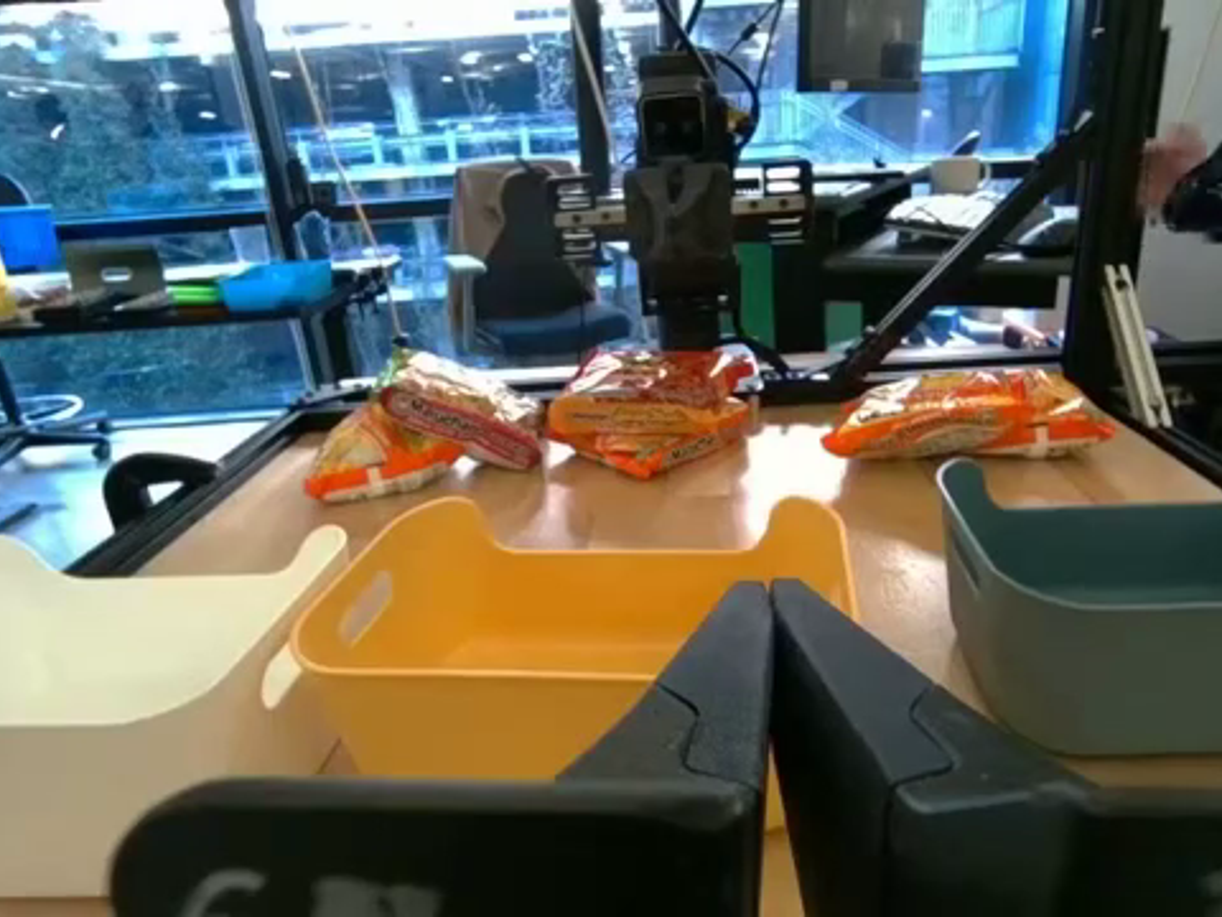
Q1. Pushing it away from the image centre, which direction does the white tray near (75, 696) go: left or right?
A1. Left.

Q2. If this photo were placed immediately to the right of another photo, would the white tray near (75, 696) be closer to the join than to this photo's outer edge?
A2. Yes.

